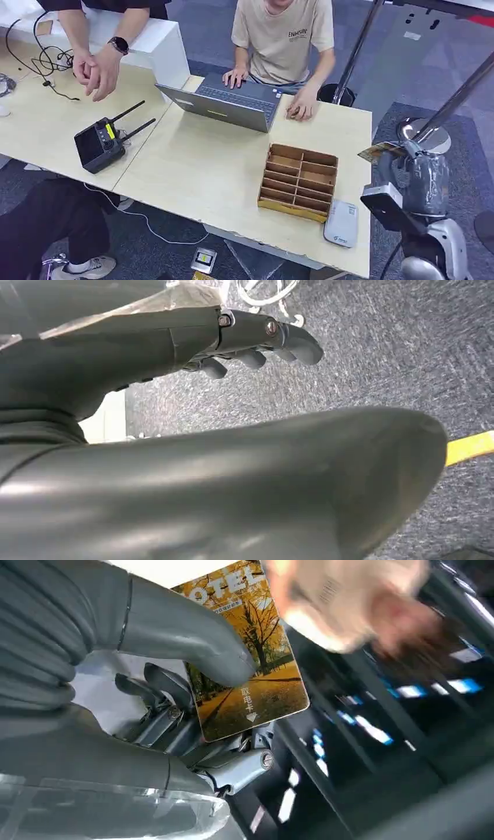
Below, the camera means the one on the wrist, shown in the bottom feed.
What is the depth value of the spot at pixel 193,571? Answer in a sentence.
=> I'd estimate 545 millimeters.
